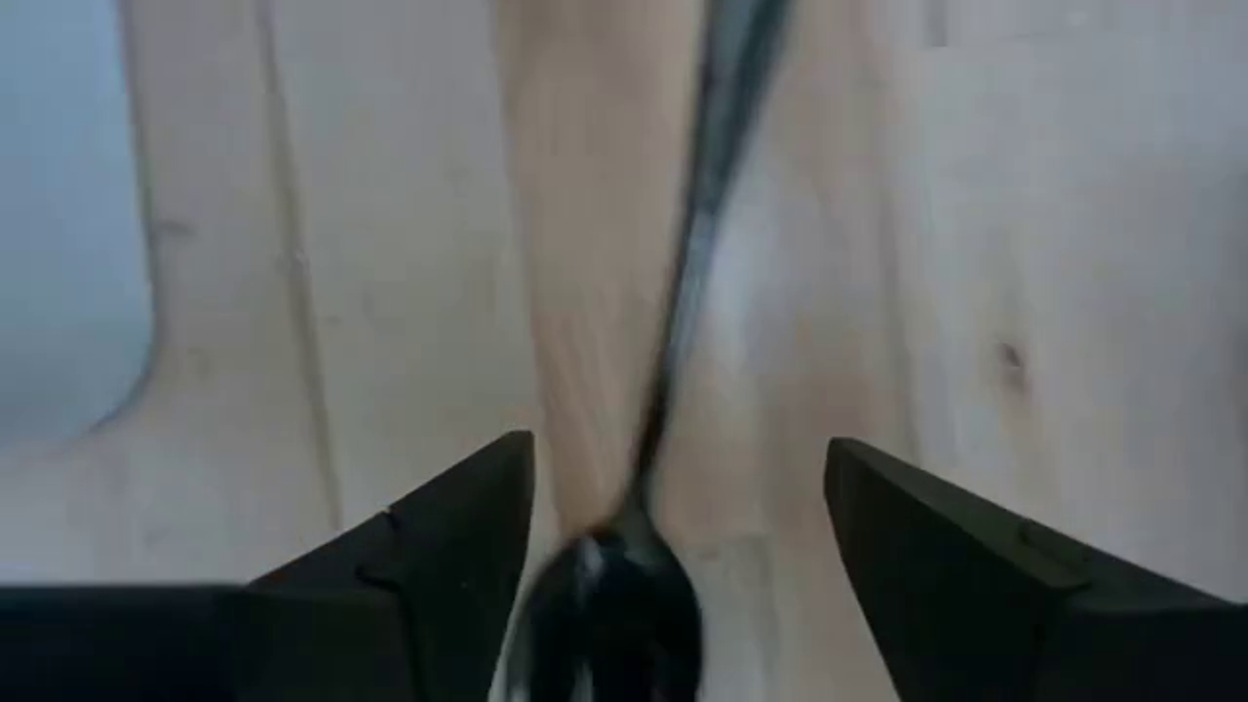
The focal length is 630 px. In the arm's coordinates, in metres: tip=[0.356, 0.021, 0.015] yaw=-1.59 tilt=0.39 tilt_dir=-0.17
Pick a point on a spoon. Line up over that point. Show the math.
Spoon: at (609, 624)
Where the gripper would land: (666, 442)
Error right in the picture ≈ -0.012 m
Error up in the picture ≈ -0.037 m
Picture right, in the arm's axes = (cos(yaw), sin(yaw)) = (cos(-1.59), sin(-1.59)) = (-0.019, -1.000)
Picture up, in the arm's axes = (-sin(yaw), cos(yaw)) = (1.000, -0.019)
Move = error right · picture right + error up · picture up = -0.012 · (-0.019, -1.000) + (-0.037) · (1.000, -0.019) = (-0.037, 0.013) m
Goal = tip + move = (0.356, 0.021) + (-0.037, 0.013) = (0.319, 0.034) m
Length of the move = √((-0.037)² + 0.013²) = 0.039 m
Lined up before moving (within 0.02 m)? 0.039 ≥ 0.02, so no
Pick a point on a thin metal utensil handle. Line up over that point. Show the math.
Thin metal utensil handle: at (726, 84)
Where the gripper would land: (666, 442)
Error right in the picture ≈ 0.013 m
Error up in the picture ≈ 0.075 m
Picture right, in the arm's axes = (cos(yaw), sin(yaw)) = (cos(-1.59), sin(-1.59)) = (-0.019, -1.000)
Picture up, in the arm's axes = (-sin(yaw), cos(yaw)) = (1.000, -0.019)
Move = error right · picture right + error up · picture up = 0.013 · (-0.019, -1.000) + 0.075 · (1.000, -0.019) = (0.075, -0.014) m
Goal = tip + move = (0.356, 0.021) + (0.075, -0.014) = (0.431, 0.007) m
Length of the move = √(0.075² + (-0.014)²) = 0.076 m
Lined up before moving (within 0.02 m)? 0.076 ≥ 0.02, so no
